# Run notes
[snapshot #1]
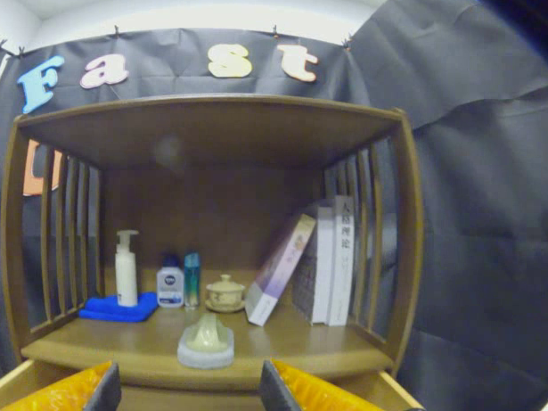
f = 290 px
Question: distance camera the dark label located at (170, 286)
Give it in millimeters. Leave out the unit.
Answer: 560

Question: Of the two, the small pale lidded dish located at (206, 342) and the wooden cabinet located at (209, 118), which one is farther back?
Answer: wooden cabinet

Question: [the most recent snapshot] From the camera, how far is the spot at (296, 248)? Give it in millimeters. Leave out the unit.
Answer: 507

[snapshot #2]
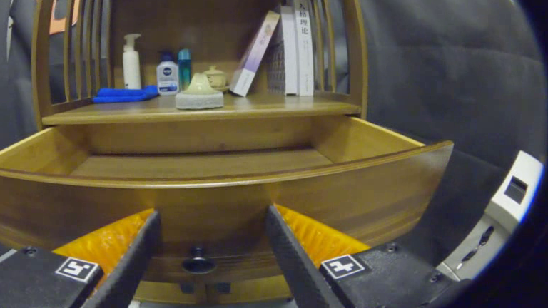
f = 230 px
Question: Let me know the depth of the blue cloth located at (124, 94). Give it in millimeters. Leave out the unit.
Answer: 410

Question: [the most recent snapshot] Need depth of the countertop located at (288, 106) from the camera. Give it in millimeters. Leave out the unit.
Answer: 352

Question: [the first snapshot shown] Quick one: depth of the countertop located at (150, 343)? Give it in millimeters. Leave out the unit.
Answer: 347

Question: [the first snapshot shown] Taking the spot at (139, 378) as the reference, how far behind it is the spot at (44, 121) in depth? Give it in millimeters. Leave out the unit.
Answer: 44

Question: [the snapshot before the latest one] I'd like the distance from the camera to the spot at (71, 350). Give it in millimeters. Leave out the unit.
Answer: 271

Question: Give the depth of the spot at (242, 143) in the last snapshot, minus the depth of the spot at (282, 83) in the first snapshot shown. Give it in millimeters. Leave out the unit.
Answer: -770

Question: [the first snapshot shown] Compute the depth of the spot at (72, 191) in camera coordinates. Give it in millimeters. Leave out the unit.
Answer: 444

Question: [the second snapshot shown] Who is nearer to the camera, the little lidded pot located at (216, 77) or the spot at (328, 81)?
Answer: spot at (328, 81)

